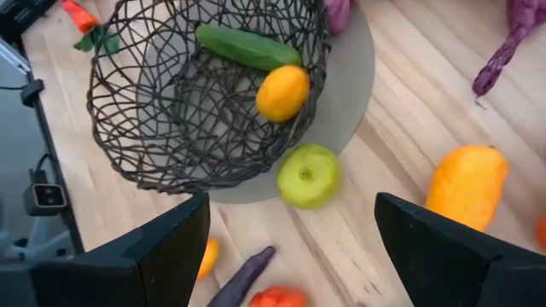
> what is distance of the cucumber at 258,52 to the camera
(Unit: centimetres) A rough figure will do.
37 centimetres
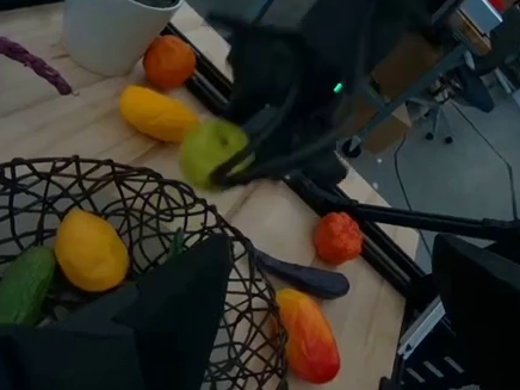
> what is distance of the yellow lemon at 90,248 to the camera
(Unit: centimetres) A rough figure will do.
33 centimetres
